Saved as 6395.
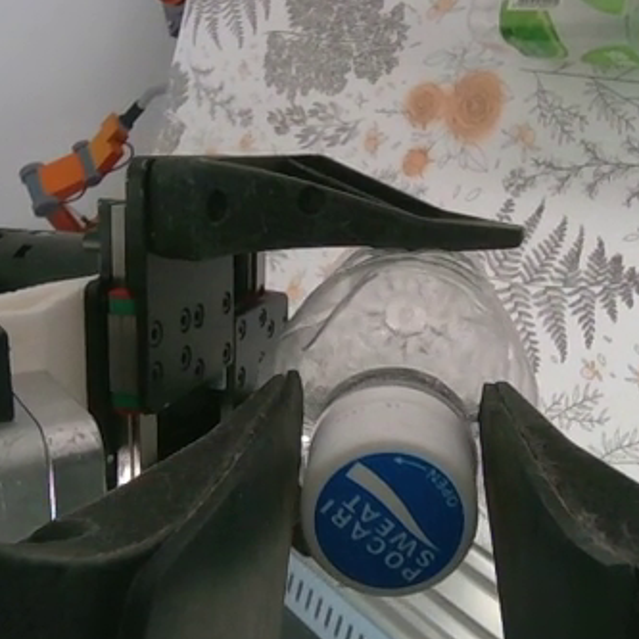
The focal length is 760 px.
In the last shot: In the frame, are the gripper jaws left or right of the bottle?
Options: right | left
left
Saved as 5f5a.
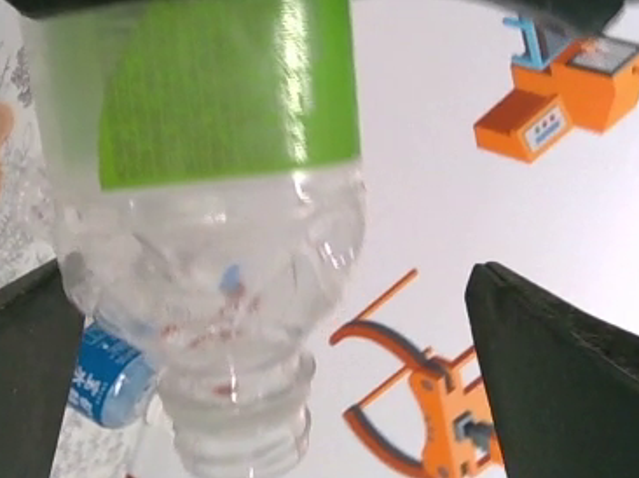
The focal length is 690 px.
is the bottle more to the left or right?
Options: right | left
left
